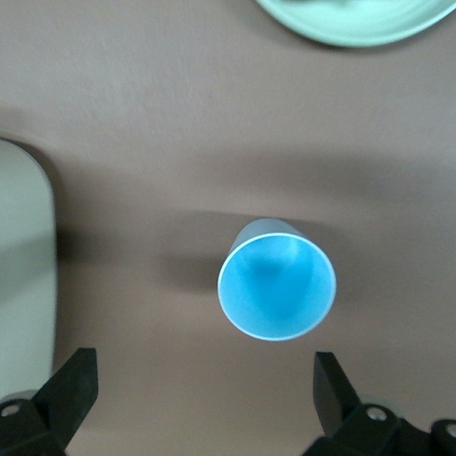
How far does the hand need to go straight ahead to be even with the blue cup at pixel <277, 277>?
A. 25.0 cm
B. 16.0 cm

B.

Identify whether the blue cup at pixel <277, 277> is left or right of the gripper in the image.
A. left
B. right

B.

